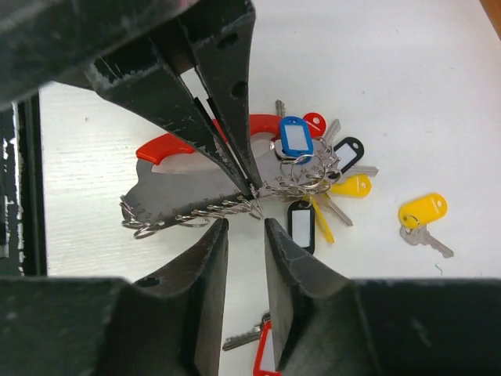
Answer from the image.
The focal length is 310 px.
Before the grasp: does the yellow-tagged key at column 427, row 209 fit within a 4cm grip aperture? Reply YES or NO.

YES.

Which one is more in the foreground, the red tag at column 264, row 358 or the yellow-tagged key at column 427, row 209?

The red tag.

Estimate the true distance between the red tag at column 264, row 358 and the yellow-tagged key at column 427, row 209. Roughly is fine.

18cm.

